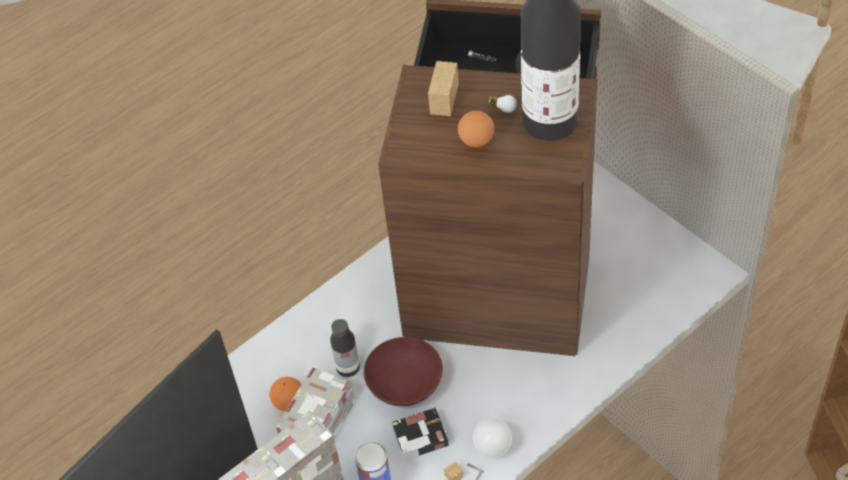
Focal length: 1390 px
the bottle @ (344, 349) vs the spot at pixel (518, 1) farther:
spot at pixel (518, 1)
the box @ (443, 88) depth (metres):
2.21
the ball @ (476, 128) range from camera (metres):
2.15
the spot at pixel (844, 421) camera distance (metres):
3.14
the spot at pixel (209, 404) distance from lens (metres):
2.14
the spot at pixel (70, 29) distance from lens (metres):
4.49
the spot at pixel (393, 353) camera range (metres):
2.53
